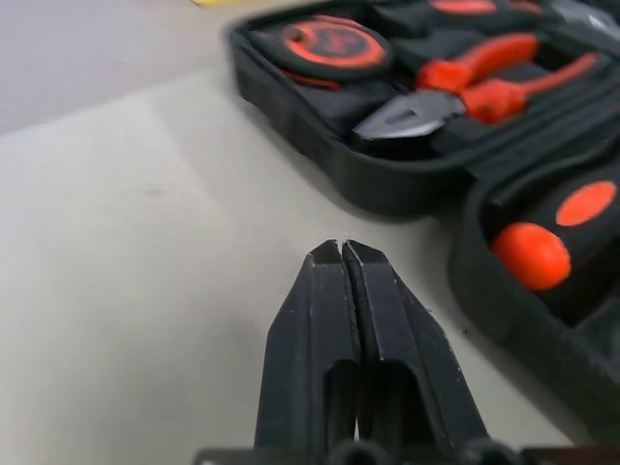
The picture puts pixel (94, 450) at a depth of 9.3 cm.
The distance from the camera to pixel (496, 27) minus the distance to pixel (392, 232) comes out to 7.3 cm.
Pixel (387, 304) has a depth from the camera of 6.8 cm.
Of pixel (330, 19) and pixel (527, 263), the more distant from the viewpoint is pixel (330, 19).
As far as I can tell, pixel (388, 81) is 18.1 cm from the camera.
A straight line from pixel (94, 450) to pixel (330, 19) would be 21.1 cm long.
